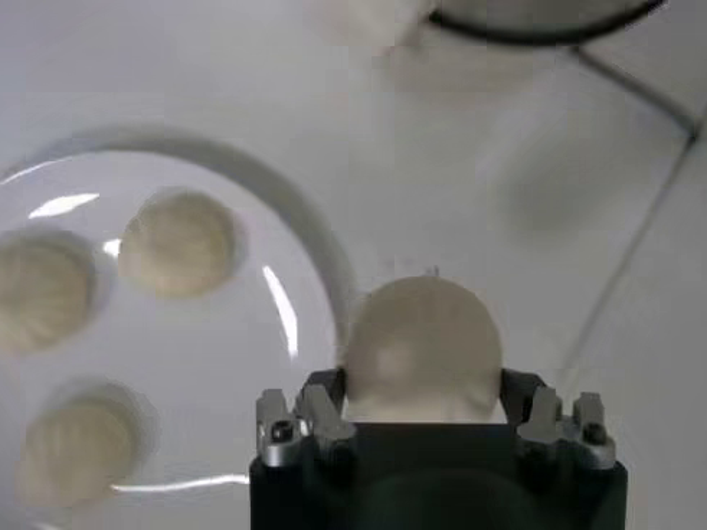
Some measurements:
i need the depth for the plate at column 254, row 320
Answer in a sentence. The depth of the plate at column 254, row 320 is 446 mm.
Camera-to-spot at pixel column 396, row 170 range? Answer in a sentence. As far as I can tell, the spot at pixel column 396, row 170 is 449 mm from the camera.
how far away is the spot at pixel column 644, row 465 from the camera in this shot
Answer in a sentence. The spot at pixel column 644, row 465 has a depth from the camera of 515 mm.
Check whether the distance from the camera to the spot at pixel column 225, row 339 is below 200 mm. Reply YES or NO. NO
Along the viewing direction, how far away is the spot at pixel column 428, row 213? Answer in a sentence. The photo places the spot at pixel column 428, row 213 at a depth of 457 mm.
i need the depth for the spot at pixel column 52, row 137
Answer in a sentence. The spot at pixel column 52, row 137 lies at roughly 419 mm from the camera.
